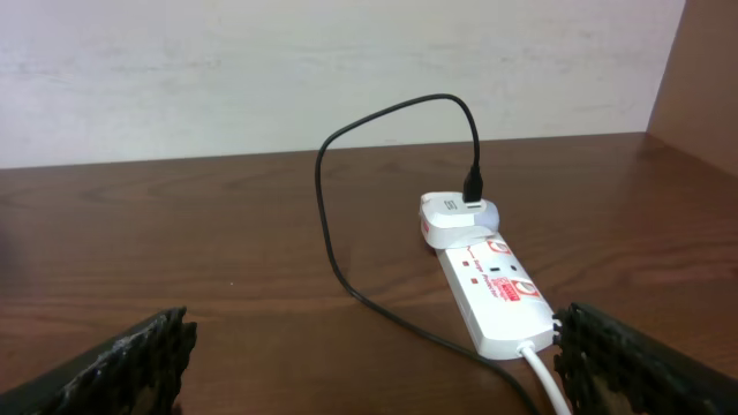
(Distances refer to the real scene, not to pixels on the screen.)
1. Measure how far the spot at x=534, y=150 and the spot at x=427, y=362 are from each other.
17.0 in
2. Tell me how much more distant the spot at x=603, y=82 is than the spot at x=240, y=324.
11.7 in
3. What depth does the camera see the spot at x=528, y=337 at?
10.2 in
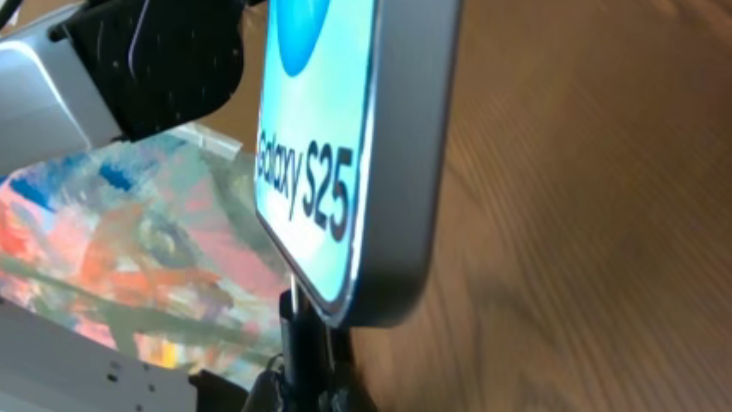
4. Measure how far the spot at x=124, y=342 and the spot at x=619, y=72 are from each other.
42.2 in
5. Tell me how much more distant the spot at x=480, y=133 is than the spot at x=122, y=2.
11.6 in
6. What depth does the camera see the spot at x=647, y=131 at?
14.1 in
